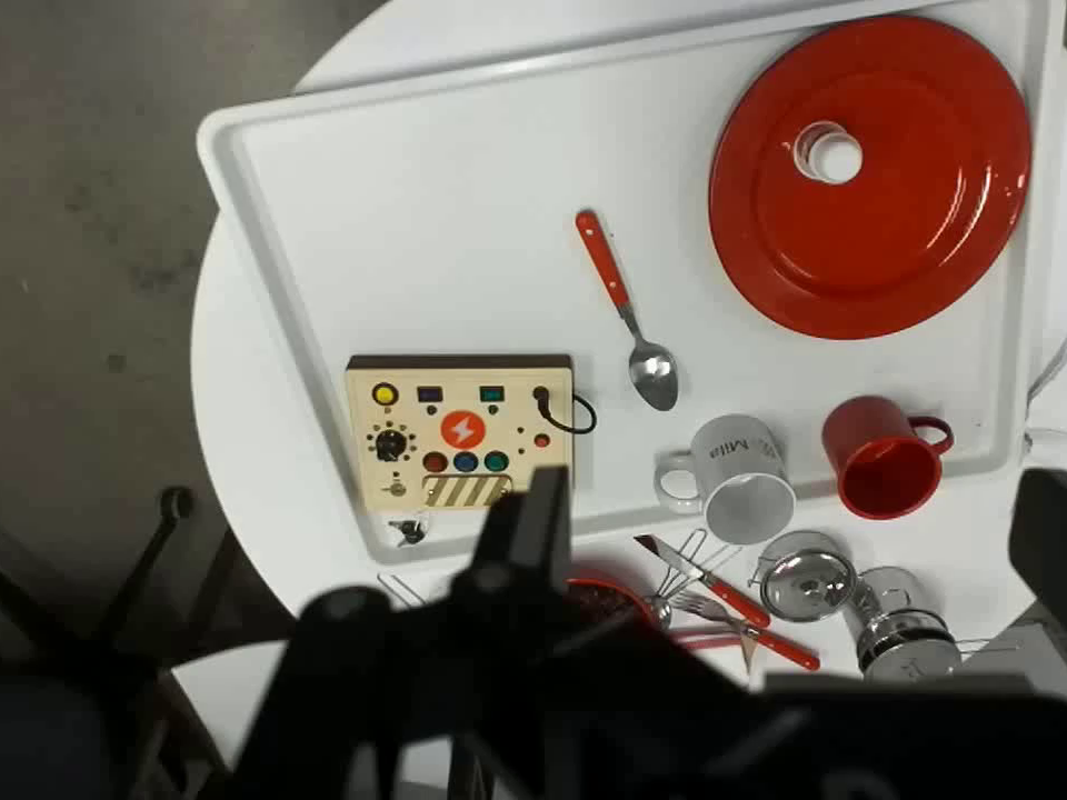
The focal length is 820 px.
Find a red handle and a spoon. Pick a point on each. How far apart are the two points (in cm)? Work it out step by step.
Red handle: pixel (586, 220), depth ≈ 66.4 cm
Spoon: pixel (650, 359), depth ≈ 72.9 cm
Offset in the image plane ≈ 12.2 cm
Depth offset = 72.9 − 66.4 = 6.5 cm
Straight-line distance = √(offset in the image plane² + depth offset²) = √(12.2² + 6.5²) = 13.8 cm
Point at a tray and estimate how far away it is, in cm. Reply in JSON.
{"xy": [404, 187], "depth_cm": 65.5}
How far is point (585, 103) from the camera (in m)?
0.629
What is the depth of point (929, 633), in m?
0.786
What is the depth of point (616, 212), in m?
0.673
